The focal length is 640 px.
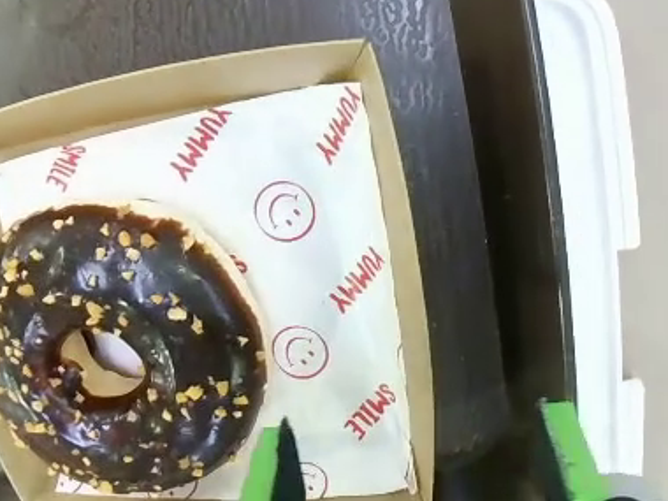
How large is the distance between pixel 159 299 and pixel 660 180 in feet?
1.15

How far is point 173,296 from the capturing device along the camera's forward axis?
159 millimetres

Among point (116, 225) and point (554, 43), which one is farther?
point (554, 43)

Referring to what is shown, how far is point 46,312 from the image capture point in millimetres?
163

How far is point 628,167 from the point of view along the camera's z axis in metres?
0.36

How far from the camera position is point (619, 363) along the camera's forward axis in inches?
15.91

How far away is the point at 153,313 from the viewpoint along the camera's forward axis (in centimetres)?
15.9

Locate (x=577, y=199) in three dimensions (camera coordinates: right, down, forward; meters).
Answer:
(0.155, -0.033, 0.386)

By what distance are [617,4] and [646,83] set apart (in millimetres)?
54

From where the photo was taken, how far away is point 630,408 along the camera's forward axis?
1.343 ft

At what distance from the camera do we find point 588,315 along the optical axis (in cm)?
40.7

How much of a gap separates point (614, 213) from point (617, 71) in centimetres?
8.9

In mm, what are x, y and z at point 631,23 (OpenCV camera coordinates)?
(189, -146, 359)

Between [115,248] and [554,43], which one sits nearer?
[115,248]

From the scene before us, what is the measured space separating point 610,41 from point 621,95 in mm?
34

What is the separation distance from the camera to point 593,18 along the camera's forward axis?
33.8 centimetres
